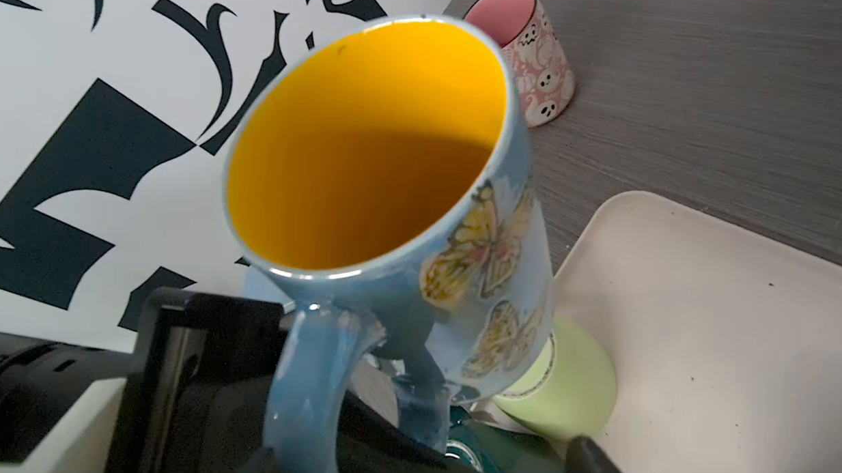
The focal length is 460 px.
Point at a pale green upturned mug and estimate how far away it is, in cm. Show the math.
Pixel: (569, 385)
Edge pixels: (532, 431), (602, 346)
Size in the image = sqrt((602 - 532)**2 + (431 - 346)**2) = 110 px
Actual size ~ 7.5 cm
Distance from the camera = focal length * actual size / size in the image = 460 * 7.5 / 110 = 31.4 cm
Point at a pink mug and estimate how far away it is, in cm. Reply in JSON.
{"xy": [534, 80], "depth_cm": 44.8}
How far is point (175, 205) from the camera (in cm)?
64.9
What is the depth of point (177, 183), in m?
0.641
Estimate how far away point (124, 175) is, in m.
0.599
